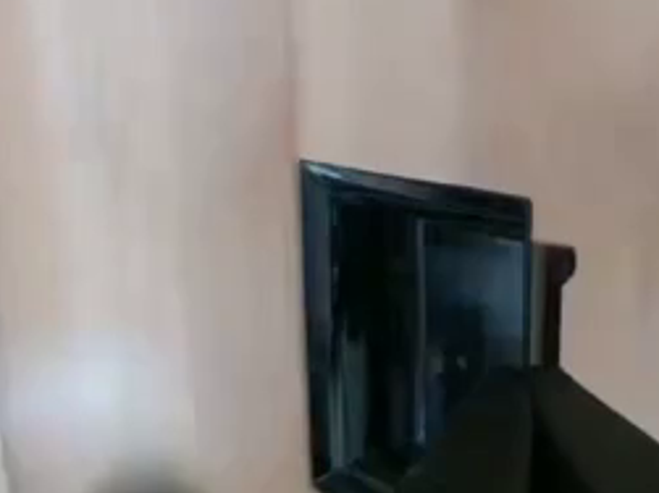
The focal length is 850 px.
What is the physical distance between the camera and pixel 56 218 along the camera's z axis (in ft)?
0.958

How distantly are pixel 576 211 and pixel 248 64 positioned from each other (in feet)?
0.323

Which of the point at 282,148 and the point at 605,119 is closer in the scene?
the point at 605,119

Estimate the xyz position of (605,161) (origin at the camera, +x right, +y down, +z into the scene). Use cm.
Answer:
(6.3, -2.0, 18.9)

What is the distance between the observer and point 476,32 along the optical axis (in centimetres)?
19.8

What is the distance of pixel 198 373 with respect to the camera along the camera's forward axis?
27.5 cm

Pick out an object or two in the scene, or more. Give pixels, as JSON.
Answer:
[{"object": "square black plate", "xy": [416, 321]}]

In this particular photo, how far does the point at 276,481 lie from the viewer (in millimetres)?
268

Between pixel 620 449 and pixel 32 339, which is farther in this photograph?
pixel 32 339

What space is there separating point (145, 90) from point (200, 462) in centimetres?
12.0

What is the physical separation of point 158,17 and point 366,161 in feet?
0.247

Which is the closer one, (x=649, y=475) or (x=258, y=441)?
(x=649, y=475)

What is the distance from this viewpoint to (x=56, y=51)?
273 mm

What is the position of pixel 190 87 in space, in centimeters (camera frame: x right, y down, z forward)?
(-3.8, -4.5, 24.9)

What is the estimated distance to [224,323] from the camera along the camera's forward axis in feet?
0.865

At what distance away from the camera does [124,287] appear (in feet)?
0.928

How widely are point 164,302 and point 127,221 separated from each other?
28mm

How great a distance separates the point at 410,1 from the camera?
20.6 centimetres
